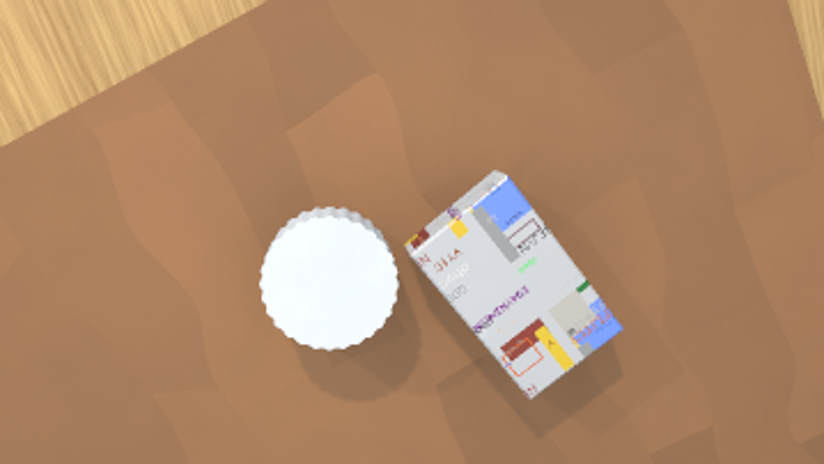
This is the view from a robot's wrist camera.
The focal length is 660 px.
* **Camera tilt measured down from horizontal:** 78°
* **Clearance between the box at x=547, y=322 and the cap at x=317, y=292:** 0.005 metres
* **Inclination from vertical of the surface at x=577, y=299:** 90°
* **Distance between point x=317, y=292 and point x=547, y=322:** 0.076 metres
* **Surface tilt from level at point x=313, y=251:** 0°
